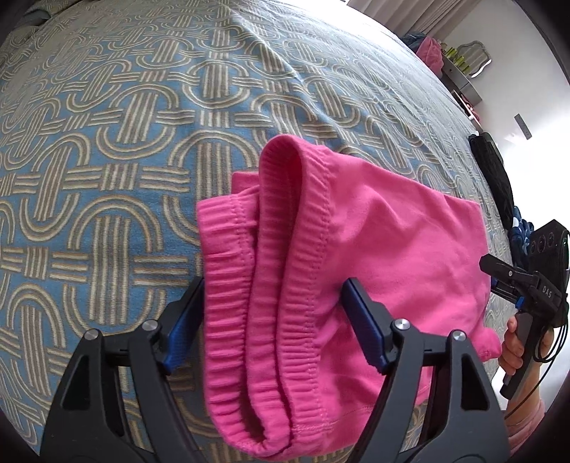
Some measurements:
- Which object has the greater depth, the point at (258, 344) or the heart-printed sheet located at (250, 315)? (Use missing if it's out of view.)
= missing
